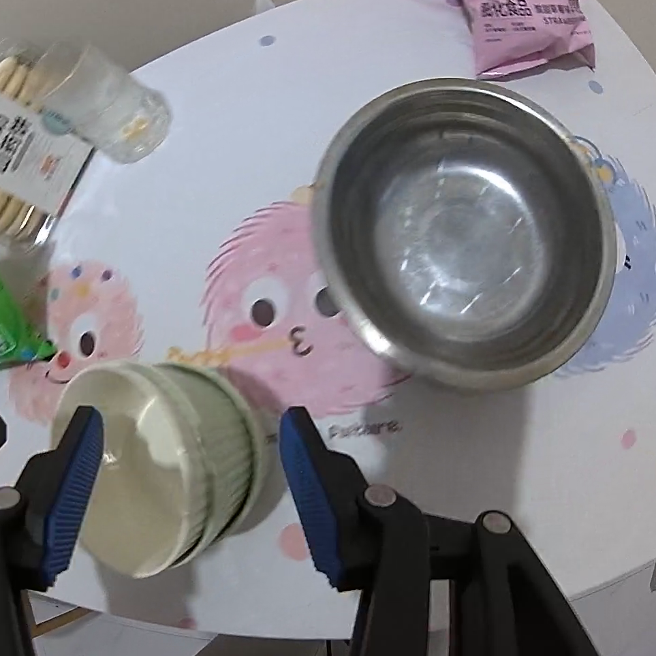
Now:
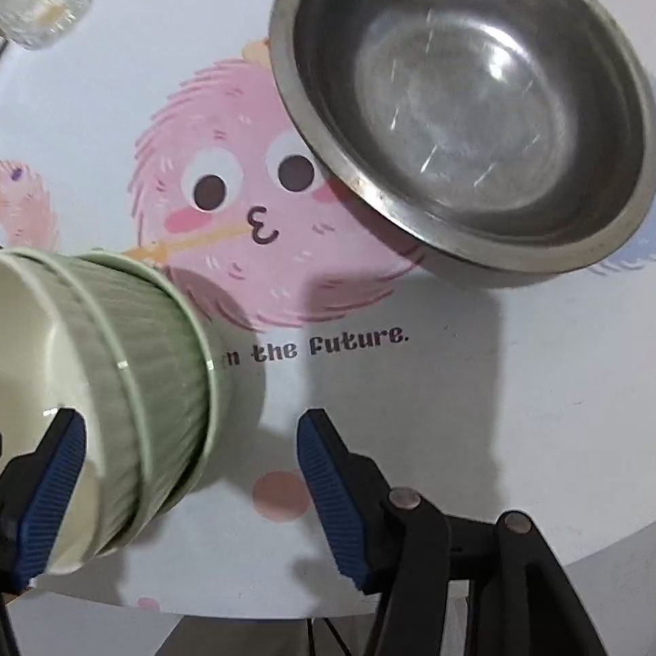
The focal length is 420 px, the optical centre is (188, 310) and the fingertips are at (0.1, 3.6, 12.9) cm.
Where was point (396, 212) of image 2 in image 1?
[390, 352]
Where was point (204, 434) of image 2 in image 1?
[247, 494]
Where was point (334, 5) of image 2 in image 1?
[364, 164]
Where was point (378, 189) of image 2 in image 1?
[378, 331]
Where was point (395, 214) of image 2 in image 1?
[389, 353]
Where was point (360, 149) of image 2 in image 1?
[370, 293]
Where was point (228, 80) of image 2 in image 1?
[282, 219]
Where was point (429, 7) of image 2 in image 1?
[441, 158]
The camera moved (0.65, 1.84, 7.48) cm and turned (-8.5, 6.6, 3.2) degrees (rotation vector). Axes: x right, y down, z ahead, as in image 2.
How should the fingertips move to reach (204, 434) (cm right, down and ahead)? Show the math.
Match in image 1: (247, 494)
Lens distortion: too large to triangulate
Depth by eye ≈ 15.1 cm
Right of the camera = (x - centre x) × depth / focal length = (204 - 188) × 15.1 / 420 = 0.6 cm
Down from the camera = (y - centre y) × depth / focal length = (434 - 310) × 15.1 / 420 = 4.5 cm
From the fingertips = (right, down, depth) - fingertips = (0.6, 4.5, 15.1) - (0.1, 3.6, 12.9) = (0.5, 0.9, 2.2) cm
Would the fingertips close on that exact spot? no
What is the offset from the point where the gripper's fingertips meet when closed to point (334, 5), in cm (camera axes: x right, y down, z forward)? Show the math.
Match in image 1: (364, 164)
Lens distortion: too large to triangulate
Depth by eye ≈ 14.9 cm
Right of the camera ≈ 6.8 cm
Down from the camera ≈ -14.3 cm
From the fingertips = (right, down, depth) - fingertips = (6.8, -14.3, 14.9) - (0.1, 3.6, 12.9) = (6.7, -17.9, 2.0) cm
Would the fingertips close on that exact spot? no
